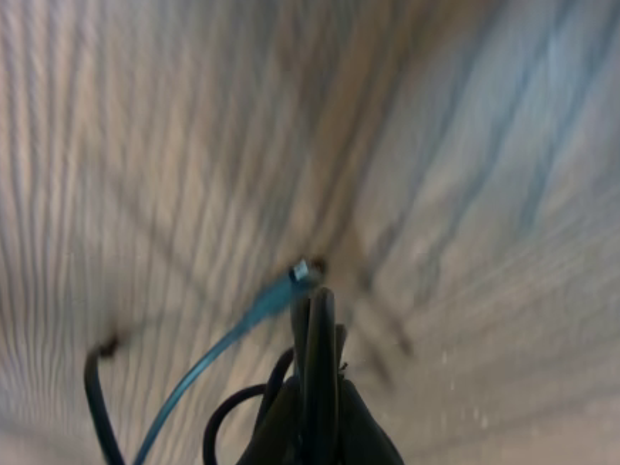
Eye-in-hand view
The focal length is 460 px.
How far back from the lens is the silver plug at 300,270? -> Around 15.9 centimetres
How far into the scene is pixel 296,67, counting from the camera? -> Around 10.5 centimetres
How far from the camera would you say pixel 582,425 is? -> Around 19.7 centimetres
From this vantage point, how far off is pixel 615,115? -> Around 9.6 centimetres
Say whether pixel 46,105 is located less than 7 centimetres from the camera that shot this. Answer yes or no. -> No
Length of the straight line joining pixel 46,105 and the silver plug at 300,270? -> Around 9.0 centimetres
